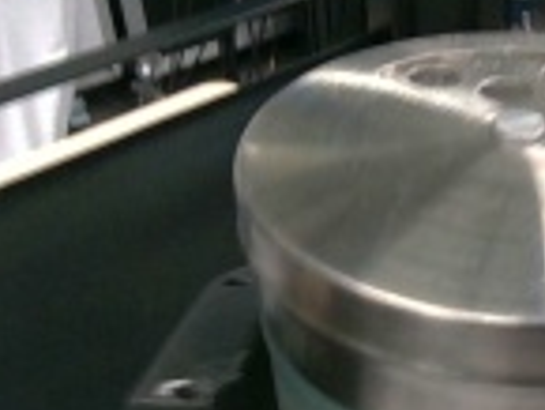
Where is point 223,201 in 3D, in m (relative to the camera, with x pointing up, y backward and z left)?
(0.001, -0.254, 0.014)

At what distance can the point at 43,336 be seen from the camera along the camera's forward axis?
0.212m

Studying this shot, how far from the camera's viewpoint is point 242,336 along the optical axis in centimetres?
8.1

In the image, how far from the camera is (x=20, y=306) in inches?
8.76

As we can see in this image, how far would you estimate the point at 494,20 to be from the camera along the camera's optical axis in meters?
2.088

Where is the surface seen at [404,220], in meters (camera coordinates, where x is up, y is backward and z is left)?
(-0.001, -0.055, -0.009)

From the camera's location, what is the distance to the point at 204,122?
29.7 cm

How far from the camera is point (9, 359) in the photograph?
0.206 m

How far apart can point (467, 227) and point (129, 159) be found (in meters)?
0.236

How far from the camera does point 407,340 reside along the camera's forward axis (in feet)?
0.163

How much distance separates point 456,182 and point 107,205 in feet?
0.693

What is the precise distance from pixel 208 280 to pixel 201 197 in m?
0.041

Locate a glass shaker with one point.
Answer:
[524, 389]

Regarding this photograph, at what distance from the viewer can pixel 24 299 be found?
22.5cm
